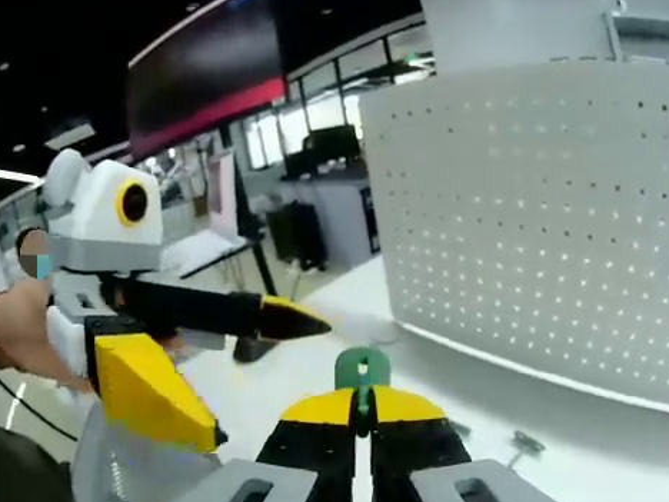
Q: Check whether the distance from the camera to the point at [422, 56] is below 150 centimetres.
A: No
Q: Check whether the distance from the camera to the point at [330, 49] is below 570 centimetres.
A: Yes
Q: Check whether the distance from the camera to the point at [448, 442] is below 10 centimetres.
A: Yes
Q: Check whether the distance from the camera to the point at [532, 188] is below 50 centimetres.
A: Yes
Q: Check whether the distance from the camera to the point at [563, 143] is below 10 centimetres.
A: No
